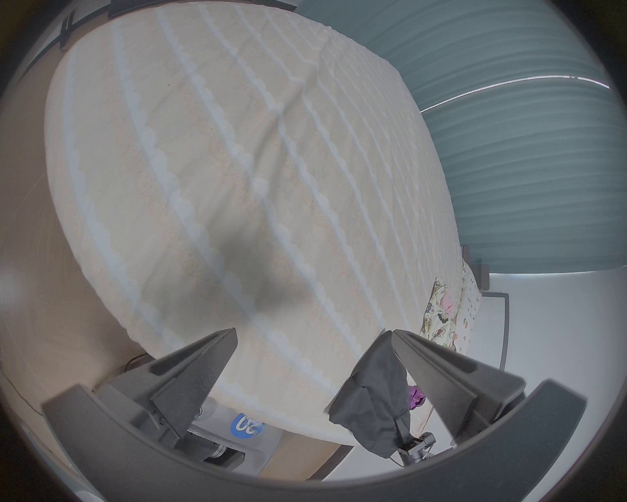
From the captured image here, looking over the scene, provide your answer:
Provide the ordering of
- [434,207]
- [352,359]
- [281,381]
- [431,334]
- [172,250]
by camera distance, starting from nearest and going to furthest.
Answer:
[172,250] < [281,381] < [352,359] < [431,334] < [434,207]

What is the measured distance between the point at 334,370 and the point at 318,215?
0.22 m

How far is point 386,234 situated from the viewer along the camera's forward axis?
0.32m

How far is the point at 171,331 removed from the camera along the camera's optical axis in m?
0.11

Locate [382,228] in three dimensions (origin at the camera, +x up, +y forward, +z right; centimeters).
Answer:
(4.3, 30.9, 13.5)

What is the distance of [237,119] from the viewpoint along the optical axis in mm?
147

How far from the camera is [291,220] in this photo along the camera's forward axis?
189mm

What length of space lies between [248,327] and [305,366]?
98 mm

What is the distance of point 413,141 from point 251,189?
659 mm

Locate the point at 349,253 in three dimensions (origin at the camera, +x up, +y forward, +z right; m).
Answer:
(-0.003, 0.247, 0.055)

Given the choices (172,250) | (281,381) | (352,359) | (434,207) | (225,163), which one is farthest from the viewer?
(434,207)

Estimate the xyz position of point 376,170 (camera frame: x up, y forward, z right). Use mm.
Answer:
(160, 309, 129)

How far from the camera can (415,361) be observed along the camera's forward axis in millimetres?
68

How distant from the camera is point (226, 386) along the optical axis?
5.34 inches

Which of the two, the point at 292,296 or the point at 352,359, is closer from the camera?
the point at 292,296

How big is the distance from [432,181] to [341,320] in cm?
73.3

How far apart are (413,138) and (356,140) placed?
1.490 ft

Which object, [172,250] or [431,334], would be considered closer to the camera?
[172,250]

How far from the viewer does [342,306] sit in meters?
0.23

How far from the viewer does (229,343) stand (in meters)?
0.08

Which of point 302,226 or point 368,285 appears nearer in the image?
point 302,226

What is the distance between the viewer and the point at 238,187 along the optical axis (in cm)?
15.1

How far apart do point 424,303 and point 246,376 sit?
53.3 cm
